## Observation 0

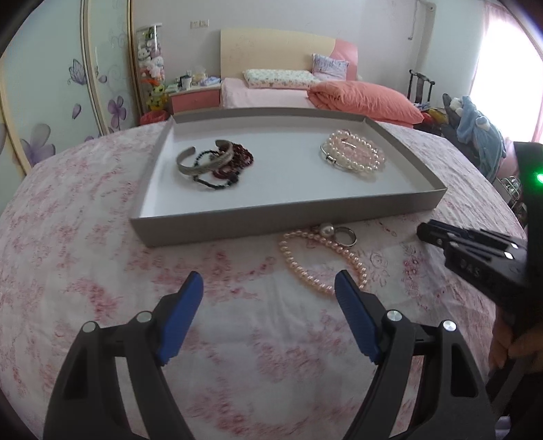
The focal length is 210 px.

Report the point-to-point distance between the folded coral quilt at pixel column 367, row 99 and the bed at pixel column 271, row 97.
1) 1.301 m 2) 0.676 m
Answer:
2
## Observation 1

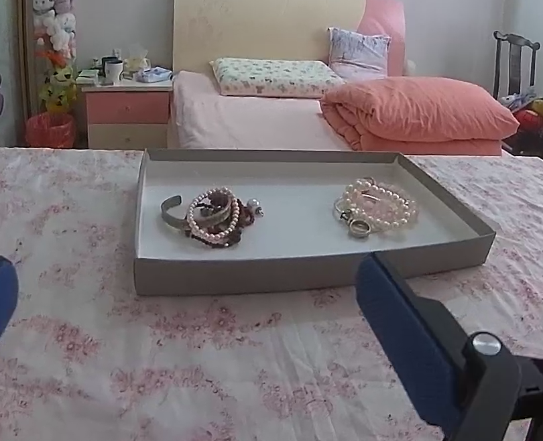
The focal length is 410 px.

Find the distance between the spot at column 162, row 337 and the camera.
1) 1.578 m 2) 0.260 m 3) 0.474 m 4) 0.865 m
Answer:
2
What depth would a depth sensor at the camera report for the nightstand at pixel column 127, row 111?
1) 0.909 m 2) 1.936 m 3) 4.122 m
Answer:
2
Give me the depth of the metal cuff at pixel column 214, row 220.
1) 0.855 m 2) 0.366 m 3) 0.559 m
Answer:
2
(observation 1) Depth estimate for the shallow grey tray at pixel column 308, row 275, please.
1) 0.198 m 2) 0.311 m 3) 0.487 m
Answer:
2
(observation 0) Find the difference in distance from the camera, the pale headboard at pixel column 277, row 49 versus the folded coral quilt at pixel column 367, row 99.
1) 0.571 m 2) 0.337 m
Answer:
1
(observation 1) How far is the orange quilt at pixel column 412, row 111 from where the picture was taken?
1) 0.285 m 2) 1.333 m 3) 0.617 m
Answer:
2
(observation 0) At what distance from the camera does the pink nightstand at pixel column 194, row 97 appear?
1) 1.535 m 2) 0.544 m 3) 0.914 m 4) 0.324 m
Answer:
1
